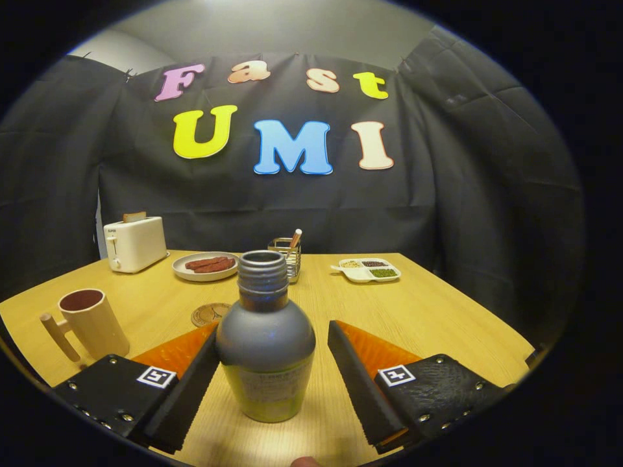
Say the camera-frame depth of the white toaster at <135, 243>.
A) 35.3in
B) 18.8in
B

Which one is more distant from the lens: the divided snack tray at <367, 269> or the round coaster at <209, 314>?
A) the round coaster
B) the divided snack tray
B

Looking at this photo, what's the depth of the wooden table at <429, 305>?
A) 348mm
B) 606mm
A

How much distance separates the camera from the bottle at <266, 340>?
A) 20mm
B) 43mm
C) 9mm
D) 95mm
D

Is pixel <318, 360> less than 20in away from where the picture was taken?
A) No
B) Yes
B

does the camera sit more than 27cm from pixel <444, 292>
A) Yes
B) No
A

